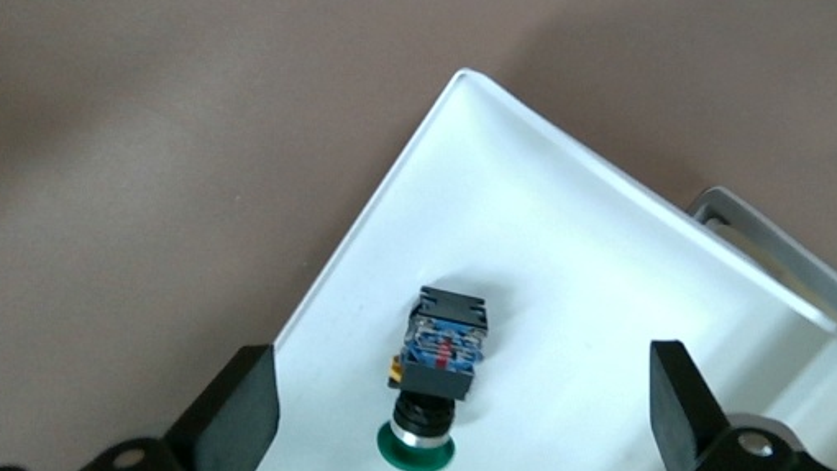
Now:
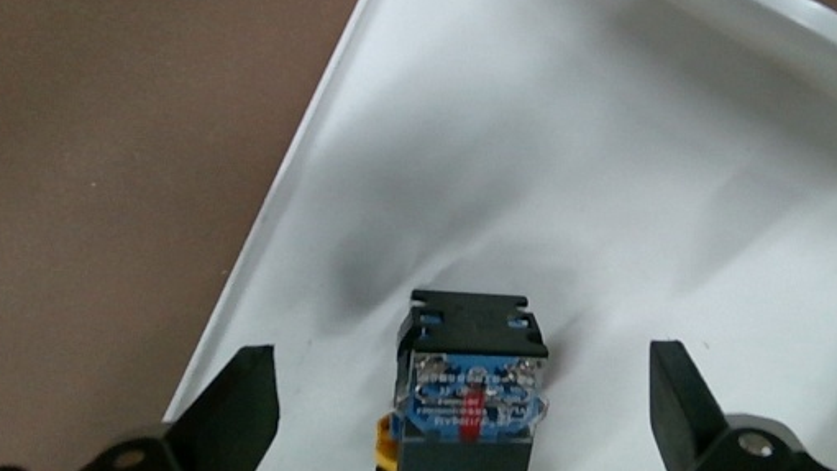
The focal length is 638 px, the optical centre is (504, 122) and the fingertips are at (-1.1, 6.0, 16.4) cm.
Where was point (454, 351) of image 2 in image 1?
[439, 318]
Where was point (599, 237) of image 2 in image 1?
[530, 270]
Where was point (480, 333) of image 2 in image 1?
[454, 313]
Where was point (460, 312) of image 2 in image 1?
[446, 301]
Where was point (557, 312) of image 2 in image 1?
[500, 308]
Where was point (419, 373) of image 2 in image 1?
[419, 327]
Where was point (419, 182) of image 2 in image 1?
[434, 234]
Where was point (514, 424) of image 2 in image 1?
[465, 363]
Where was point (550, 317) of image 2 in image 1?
[495, 310]
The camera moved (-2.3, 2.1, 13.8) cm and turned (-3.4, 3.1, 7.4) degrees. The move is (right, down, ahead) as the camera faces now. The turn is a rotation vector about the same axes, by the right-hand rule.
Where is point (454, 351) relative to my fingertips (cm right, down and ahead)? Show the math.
Match in image 1: (439, 318)
Lens distortion: small
Corrected for the turn = (439, 318) rotated by (3.4, -3.1, -7.4) degrees = (429, 287)
Disparity in y = 287 - 351 = -64 px
Pixels from centre = 287 - 122 = 165 px
Depth = (focal length * move down - pixels from centre * move ahead) / disparity = (638 * 2.1 - 165 * 13.8) / (-64) = (1339.8 - 2277) / (-64) = -937.2 / (-64) = 14.6 cm
Right of the camera = (x - centre x) * depth / focal length = (454 - 504) * 14.6 / 638 = -1.1 cm
Down from the camera = (y - centre y) * depth / focal length = (351 - 122) * 14.6 / 638 = 5.2 cm
Offset = (right, down, depth) - fingertips = (-1.1, 5.2, 14.6) - (-1.1, 6.0, 16.4) = (0.0, -0.8, -1.8) cm
Between the fingers? yes
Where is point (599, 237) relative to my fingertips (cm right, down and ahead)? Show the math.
Match in image 1: (530, 270)
Lens distortion: small
Corrected for the turn = (530, 270) rotated by (3.4, -3.1, -7.4) degrees = (512, 228)
Disparity in x = 512 - 599 = -87 px
Pixels from centre = 512 - 504 = 8 px
Depth = (focal length * move right - pixels from centre * move ahead) / disparity = (638 * (-2.3) - 8 * 13.8) / (-87) = (-1467.4 - 110.4) / (-87) = -1577.8 / (-87) = 18.1 cm
Right of the camera = (x - centre x) * depth / focal length = (599 - 504) * 18.1 / 638 = 2.7 cm
Down from the camera = (y - centre y) * depth / focal length = (237 - 122) * 18.1 / 638 = 3.3 cm
Offset = (right, down, depth) - fingertips = (2.7, 3.3, 18.1) - (-1.1, 6.0, 16.4) = (3.8, -2.7, 1.7) cm
Between the fingers? no
